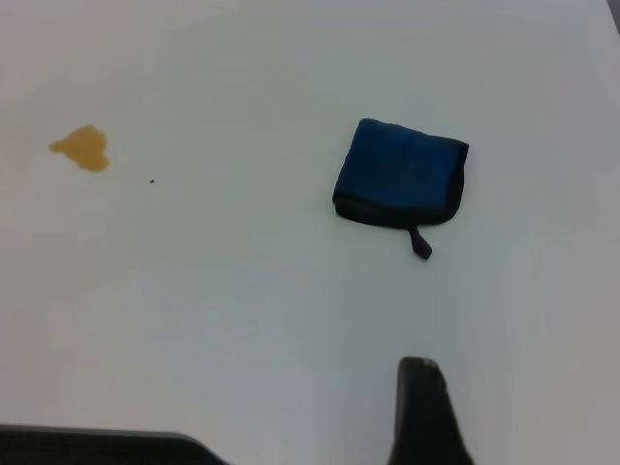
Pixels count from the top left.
[INFO] camera-to-spot at pixel (177, 416) distance: 47 centimeters
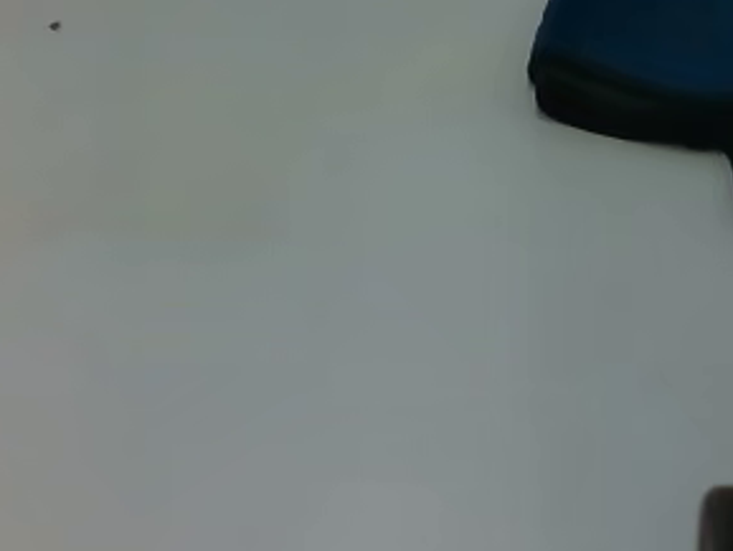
[INFO] camera-to-spot at pixel (44, 473) distance: 51 centimeters
